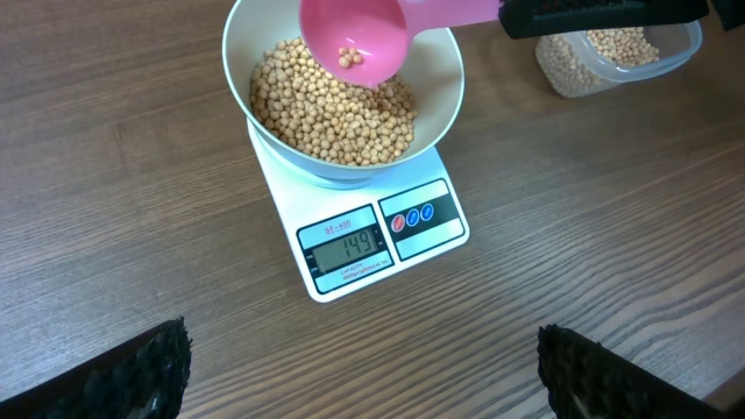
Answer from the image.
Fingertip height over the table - 0.22 m
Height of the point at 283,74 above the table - 0.06 m
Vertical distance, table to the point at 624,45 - 0.03 m
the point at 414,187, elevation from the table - 0.02 m
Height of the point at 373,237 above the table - 0.02 m
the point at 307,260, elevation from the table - 0.02 m
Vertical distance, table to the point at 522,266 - 0.00 m
